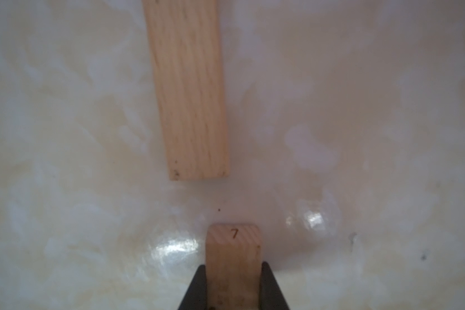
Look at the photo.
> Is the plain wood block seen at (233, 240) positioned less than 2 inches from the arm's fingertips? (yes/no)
Yes
